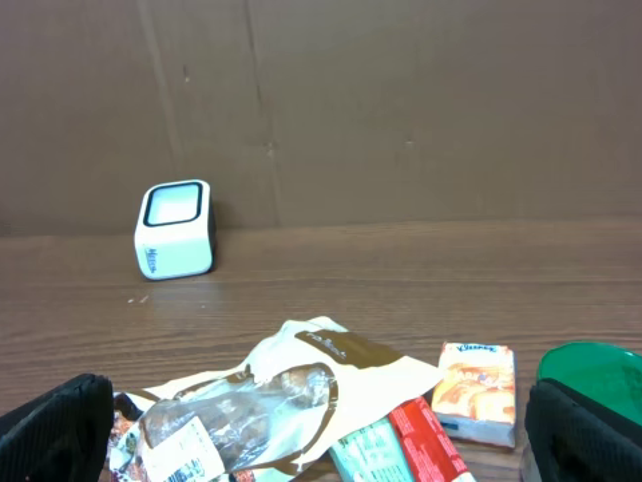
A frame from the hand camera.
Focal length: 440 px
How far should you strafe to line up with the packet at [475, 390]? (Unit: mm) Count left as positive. -104
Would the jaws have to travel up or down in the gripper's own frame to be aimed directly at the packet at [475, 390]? down
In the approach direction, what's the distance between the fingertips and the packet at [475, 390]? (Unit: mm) 155
